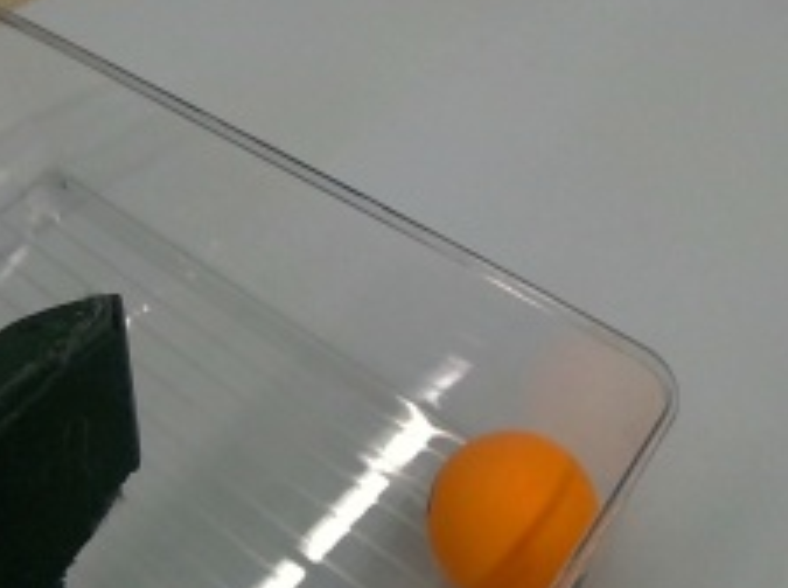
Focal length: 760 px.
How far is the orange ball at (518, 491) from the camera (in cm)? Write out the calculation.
True span ≈ 3.8 cm
Edge pixels: (457, 584), (552, 441)
Apparent span = √((552 − 457)² + (584 − 441)²) = 172 px
Depth = focal length × true span / apparent span = 760 × 3.8 / 172 = 16.8 cm
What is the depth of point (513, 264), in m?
0.266
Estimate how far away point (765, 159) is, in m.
0.294
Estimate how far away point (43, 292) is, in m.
0.265
